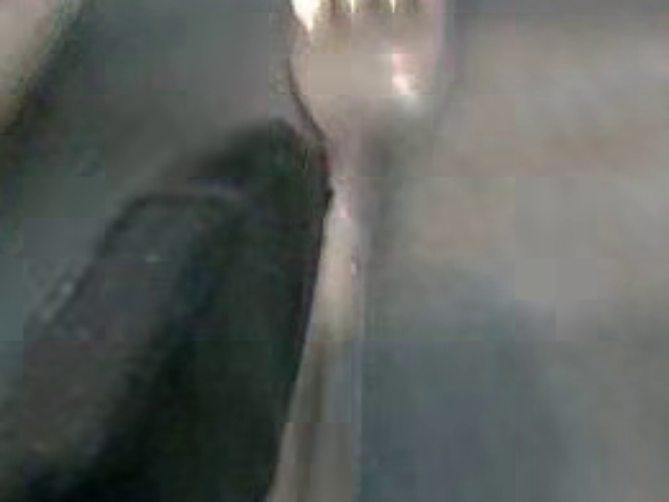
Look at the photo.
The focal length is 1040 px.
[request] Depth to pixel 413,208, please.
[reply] 11.3 cm.
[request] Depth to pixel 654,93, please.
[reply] 11.5 cm.
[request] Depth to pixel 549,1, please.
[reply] 12.8 cm.
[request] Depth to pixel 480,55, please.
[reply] 12.5 cm.
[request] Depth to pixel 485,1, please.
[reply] 13.1 cm.
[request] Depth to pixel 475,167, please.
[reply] 11.5 cm.
